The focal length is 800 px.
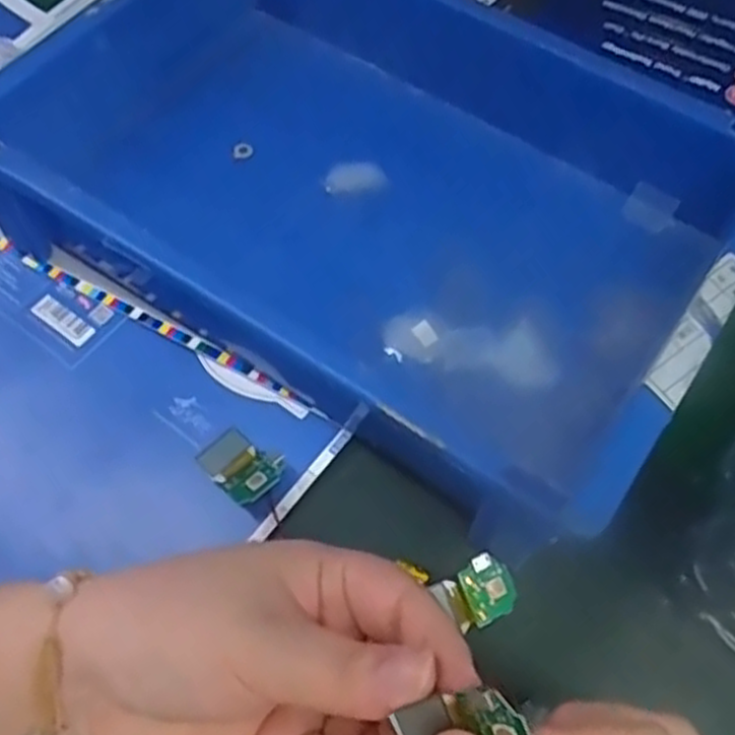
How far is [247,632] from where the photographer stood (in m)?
0.22

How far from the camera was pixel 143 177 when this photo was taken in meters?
0.38

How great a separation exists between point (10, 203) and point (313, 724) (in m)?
0.26

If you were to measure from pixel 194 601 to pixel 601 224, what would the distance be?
26.3 centimetres

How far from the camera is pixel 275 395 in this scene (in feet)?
1.12

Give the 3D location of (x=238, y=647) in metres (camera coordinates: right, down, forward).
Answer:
(-0.037, 0.079, 0.223)

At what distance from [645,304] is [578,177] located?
0.08 metres

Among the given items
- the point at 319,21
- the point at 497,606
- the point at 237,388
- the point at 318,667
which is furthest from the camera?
the point at 319,21

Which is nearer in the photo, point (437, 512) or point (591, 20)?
point (437, 512)

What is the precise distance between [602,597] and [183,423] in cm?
18.4

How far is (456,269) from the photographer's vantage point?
0.37 metres

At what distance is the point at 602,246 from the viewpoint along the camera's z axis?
0.38 metres

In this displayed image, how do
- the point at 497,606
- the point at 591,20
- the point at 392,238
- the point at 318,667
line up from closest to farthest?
the point at 318,667 → the point at 497,606 → the point at 392,238 → the point at 591,20

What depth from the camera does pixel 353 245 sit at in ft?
1.23

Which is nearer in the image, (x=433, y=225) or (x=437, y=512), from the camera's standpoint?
(x=437, y=512)

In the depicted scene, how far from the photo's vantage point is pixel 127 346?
35.6 cm

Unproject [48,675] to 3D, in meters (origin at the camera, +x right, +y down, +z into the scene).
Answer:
(-0.095, 0.091, 0.232)

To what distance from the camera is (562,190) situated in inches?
15.76

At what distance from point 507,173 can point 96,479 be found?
0.25m

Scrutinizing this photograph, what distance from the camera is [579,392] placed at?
1.092 feet

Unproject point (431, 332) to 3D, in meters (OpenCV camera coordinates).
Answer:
(0.027, -0.015, 0.342)

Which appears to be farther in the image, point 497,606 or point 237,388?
point 237,388

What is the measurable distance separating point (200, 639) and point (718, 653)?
19.2 cm
